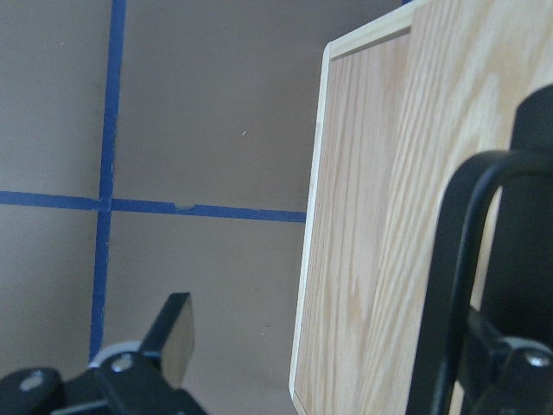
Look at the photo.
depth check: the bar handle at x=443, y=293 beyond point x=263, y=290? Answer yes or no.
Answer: no
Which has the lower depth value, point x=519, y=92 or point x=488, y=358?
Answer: point x=488, y=358
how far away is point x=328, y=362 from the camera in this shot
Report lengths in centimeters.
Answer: around 30.8 cm
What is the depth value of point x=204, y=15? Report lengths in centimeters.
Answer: around 31.1 cm
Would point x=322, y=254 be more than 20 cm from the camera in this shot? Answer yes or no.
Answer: yes
